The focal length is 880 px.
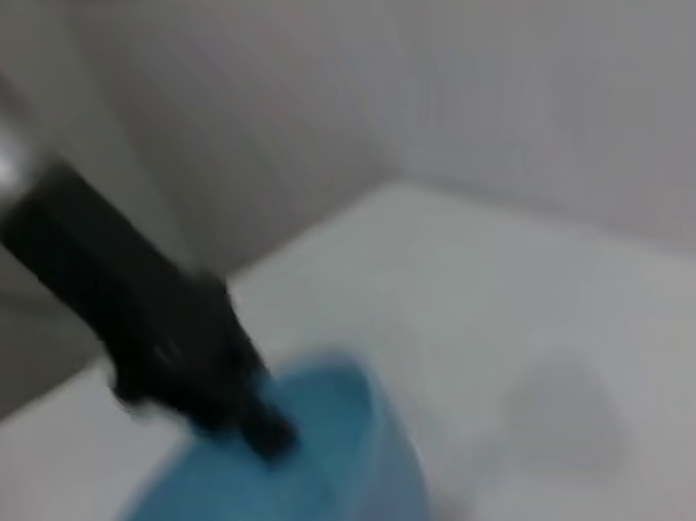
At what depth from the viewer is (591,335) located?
21.38 inches

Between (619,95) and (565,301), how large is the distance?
0.445 ft

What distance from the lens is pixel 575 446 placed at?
18.31 inches

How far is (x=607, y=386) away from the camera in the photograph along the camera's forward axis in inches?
19.57

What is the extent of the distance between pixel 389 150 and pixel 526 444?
39.0cm

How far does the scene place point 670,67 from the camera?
0.50 m

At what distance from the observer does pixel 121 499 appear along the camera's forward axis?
0.57m

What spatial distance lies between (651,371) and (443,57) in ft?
0.95

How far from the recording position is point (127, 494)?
1.866 ft

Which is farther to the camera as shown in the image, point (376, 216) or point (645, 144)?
point (376, 216)

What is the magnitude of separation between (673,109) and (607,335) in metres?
0.14

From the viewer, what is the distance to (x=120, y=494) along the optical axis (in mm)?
572

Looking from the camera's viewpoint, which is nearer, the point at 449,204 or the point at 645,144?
the point at 645,144

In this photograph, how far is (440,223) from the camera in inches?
29.73

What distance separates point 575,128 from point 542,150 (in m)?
0.04

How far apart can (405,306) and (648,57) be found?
24.3 centimetres

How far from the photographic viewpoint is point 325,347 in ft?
2.11

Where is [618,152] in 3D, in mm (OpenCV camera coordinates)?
(172, -69, 570)

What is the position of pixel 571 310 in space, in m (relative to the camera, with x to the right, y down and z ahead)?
(0.144, 0.033, 0.574)

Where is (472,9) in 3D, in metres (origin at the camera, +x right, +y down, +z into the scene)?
(0.085, -0.172, 0.611)
